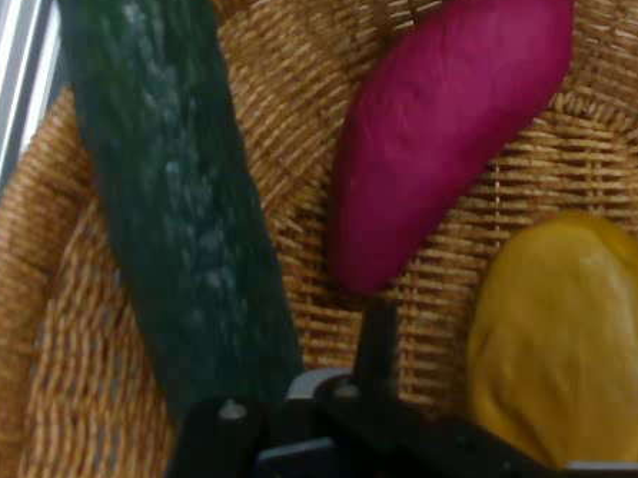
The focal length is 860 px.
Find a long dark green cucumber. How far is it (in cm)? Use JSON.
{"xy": [163, 159], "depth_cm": 21.0}
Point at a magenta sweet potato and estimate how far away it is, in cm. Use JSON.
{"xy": [442, 122], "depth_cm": 25.0}
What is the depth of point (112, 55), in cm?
21.0
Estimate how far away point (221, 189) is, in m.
0.21
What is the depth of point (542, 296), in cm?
24.0
